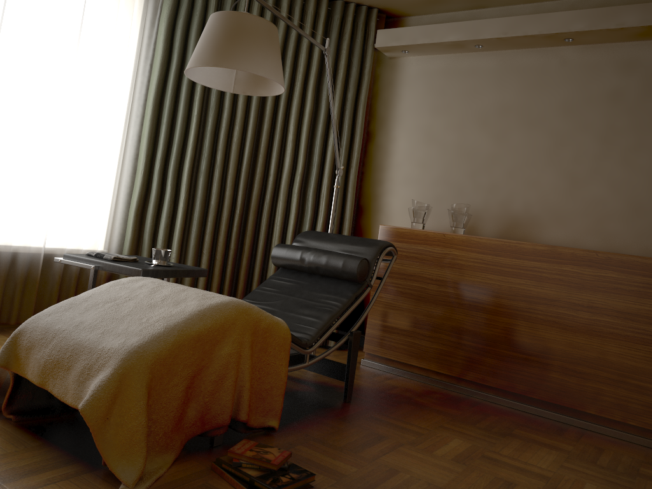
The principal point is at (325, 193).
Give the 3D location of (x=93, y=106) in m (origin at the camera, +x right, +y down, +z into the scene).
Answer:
(-1.46, -0.55, 3.55)

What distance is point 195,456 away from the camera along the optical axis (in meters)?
1.89

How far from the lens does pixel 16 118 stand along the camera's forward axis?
10.3 feet

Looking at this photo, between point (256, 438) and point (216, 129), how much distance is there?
2307 millimetres

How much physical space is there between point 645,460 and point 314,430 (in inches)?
58.3

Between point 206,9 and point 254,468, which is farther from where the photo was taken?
point 206,9

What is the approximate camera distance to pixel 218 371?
195cm

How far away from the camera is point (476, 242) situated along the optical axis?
3249mm

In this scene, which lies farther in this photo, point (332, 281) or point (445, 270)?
point (445, 270)

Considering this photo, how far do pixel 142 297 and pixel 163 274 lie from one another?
65 cm

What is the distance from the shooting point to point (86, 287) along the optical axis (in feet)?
11.7

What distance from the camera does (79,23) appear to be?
340cm

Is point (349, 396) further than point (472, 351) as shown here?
No

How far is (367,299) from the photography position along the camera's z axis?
4085mm

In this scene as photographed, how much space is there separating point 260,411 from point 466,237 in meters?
1.66

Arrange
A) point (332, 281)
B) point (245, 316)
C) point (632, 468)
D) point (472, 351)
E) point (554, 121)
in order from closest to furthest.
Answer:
point (245, 316)
point (632, 468)
point (332, 281)
point (472, 351)
point (554, 121)

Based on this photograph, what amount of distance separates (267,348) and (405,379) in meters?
1.45

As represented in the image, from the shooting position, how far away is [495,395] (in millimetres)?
3110

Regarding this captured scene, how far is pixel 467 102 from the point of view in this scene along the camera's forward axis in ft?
12.7

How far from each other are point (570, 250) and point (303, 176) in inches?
71.5

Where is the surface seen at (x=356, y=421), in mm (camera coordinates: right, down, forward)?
(133, 998, 2469)

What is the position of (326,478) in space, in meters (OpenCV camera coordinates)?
(0.00, 0.94, 1.85)

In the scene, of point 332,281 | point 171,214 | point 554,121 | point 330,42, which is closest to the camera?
point 332,281
